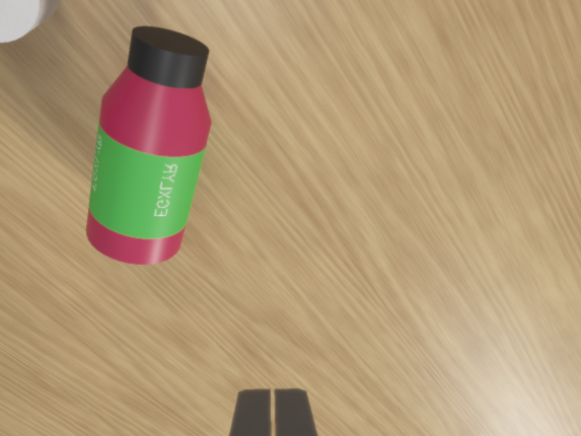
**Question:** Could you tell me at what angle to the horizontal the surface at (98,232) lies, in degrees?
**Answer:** Around 40°

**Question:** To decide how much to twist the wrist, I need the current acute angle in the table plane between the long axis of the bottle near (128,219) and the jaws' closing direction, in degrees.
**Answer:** Around 72°

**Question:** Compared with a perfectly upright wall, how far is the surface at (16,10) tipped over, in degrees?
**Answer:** Around 90°

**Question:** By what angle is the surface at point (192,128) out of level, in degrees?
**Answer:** Around 51°

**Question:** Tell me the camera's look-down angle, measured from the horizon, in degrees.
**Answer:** Around 57°

